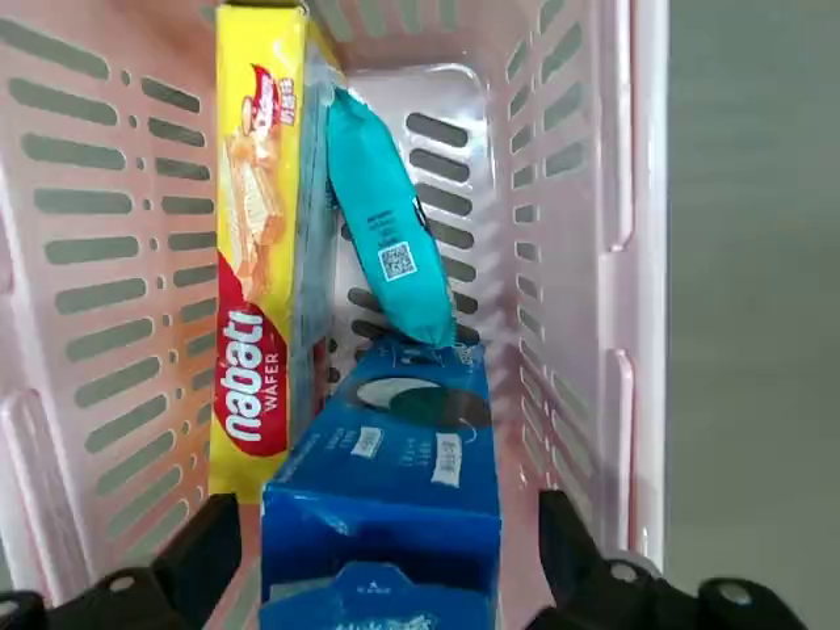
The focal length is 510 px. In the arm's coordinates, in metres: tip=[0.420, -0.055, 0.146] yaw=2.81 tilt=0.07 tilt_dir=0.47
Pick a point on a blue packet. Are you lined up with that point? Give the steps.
Blue packet: at (386, 484)
Going straight down, the gripper lands at: (393, 495)
Error right in the picture ≈ 0.000 m
Error up in the picture ≈ 0.017 m
Picture right, in the arm's axes = (cos(yaw), sin(yaw)) = (cos(2.81), sin(2.81)) = (-0.946, 0.326)
Picture up, in the arm's axes = (-sin(yaw), cos(yaw)) = (-0.326, -0.946)
Move = error right × picture right + error up × picture up = 0.000 × (-0.946, 0.326) + 0.017 × (-0.326, -0.946) = (-0.006, -0.016) m
Goal = tip + move = (0.420, -0.055) + (-0.006, -0.016) = (0.414, -0.071) m
Distance to move = √((-0.006)² + (-0.016)²) = 0.017 m
Lined up (within 0.02 m)? 0.017 < 0.02, so yes
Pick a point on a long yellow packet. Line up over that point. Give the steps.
Long yellow packet: at (257, 238)
Going straight down, the gripper lands at: (393, 495)
Error right in the picture ≈ -0.055 m
Error up in the picture ≈ 0.077 m
Picture right, in the arm's axes = (cos(yaw), sin(yaw)) = (cos(2.81), sin(2.81)) = (-0.946, 0.326)
Picture up, in the arm's axes = (-sin(yaw), cos(yaw)) = (-0.326, -0.946)
Move = error right × picture right + error up × picture up = -0.055 × (-0.946, 0.326) + 0.077 × (-0.326, -0.946) = (0.027, -0.091) m
Goal = tip + move = (0.420, -0.055) + (0.027, -0.091) = (0.447, -0.146) m
Distance to move = √(0.027² + (-0.091)²) = 0.095 m
Lined up already (within 0.02 m)? 0.095 ≥ 0.02, so no
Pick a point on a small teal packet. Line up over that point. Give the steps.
Small teal packet: at (386, 248)
Going straight down, the gripper lands at: (393, 495)
Error right in the picture ≈ -0.013 m
Error up in the picture ≈ 0.072 m
Picture right, in the arm's axes = (cos(yaw), sin(yaw)) = (cos(2.81), sin(2.81)) = (-0.946, 0.326)
Picture up, in the arm's axes = (-sin(yaw), cos(yaw)) = (-0.326, -0.946)
Move = error right × picture right + error up × picture up = -0.013 × (-0.946, 0.326) + 0.072 × (-0.326, -0.946) = (-0.011, -0.072) m
Goal = tip + move = (0.420, -0.055) + (-0.011, -0.072) = (0.409, -0.127) m
Distance to move = √((-0.011)² + (-0.072)²) = 0.073 m
Lined up already (within 0.02 m)? 0.073 ≥ 0.02, so no
